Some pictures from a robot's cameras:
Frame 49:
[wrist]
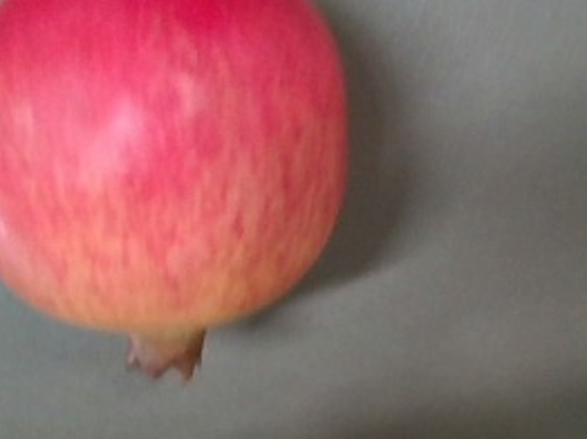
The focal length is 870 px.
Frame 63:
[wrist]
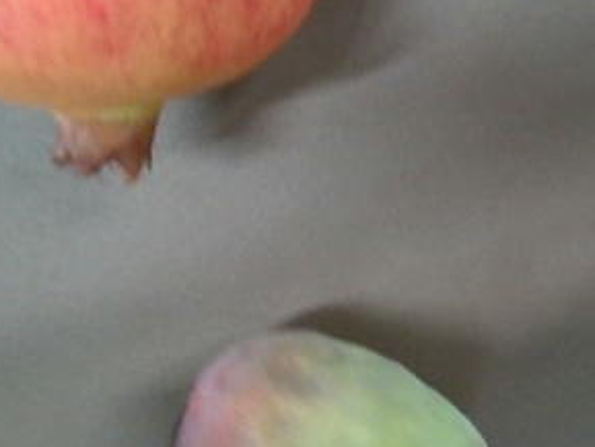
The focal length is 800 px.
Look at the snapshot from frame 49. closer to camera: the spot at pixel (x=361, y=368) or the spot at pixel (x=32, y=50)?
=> the spot at pixel (x=32, y=50)
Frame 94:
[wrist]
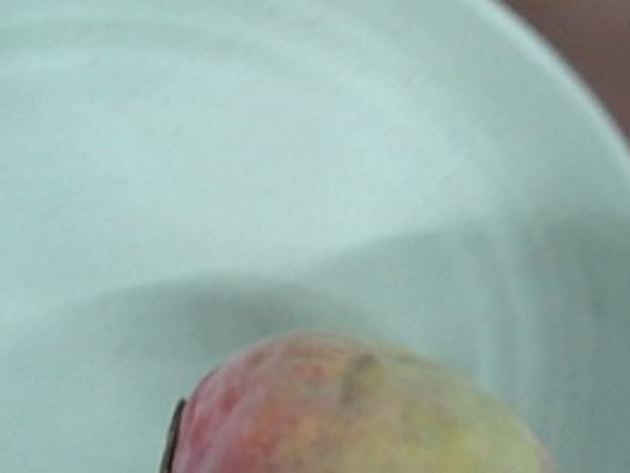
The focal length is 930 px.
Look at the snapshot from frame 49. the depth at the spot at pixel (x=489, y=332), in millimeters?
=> ~206 millimetres
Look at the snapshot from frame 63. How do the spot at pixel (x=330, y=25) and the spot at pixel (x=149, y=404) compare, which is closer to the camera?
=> the spot at pixel (x=330, y=25)
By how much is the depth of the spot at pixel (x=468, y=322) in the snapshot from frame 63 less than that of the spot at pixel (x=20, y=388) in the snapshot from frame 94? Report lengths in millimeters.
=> 29 millimetres
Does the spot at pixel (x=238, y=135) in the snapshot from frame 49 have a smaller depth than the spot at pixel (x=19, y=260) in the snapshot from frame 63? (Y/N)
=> Y
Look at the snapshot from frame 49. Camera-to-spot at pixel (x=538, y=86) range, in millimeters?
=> ~196 millimetres
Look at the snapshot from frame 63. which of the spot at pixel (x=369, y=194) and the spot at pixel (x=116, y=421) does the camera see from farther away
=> the spot at pixel (x=116, y=421)
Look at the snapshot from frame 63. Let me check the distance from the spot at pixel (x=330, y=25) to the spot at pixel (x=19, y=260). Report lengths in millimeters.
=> ~89 millimetres
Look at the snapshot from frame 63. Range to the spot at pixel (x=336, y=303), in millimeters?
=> ~176 millimetres
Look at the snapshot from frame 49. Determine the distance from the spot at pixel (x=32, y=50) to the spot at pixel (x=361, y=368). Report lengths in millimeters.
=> ~112 millimetres
